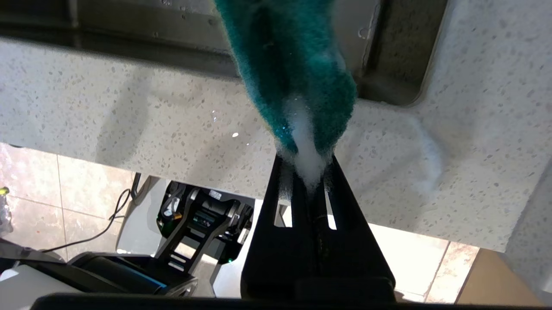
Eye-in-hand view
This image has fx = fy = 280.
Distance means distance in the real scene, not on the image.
The Euclidean distance from point (x=233, y=230) to point (x=136, y=97) measures 94.9 cm.
Of point (x=20, y=17) and point (x=434, y=262), the more remote from the camera is point (x=434, y=262).
Between point (x=427, y=128) and point (x=488, y=286), the one that comes first in depth is point (x=427, y=128).
Out of point (x=136, y=97) and point (x=233, y=230), closest to the camera is point (x=136, y=97).
Measured from the camera, point (x=45, y=49) is 24.2 cm away.
The vector from point (x=488, y=286) to point (x=434, y=262) has a length of 18.8 cm.
